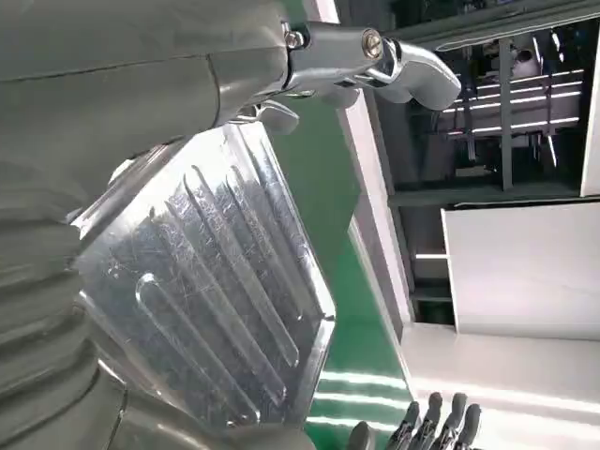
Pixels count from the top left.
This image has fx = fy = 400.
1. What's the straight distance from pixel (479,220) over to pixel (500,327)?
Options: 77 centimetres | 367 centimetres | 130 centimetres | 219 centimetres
77 centimetres
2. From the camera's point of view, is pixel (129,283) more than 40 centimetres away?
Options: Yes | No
No
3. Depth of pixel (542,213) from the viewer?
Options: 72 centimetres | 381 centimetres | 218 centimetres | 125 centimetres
218 centimetres
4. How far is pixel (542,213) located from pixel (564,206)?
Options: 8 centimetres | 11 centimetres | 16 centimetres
11 centimetres
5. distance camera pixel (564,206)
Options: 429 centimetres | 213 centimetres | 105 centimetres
213 centimetres
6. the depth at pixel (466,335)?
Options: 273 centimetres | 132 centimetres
273 centimetres
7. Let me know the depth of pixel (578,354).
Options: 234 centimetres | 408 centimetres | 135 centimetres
234 centimetres
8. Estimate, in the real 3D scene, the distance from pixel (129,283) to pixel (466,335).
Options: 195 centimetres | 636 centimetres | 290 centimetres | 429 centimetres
290 centimetres
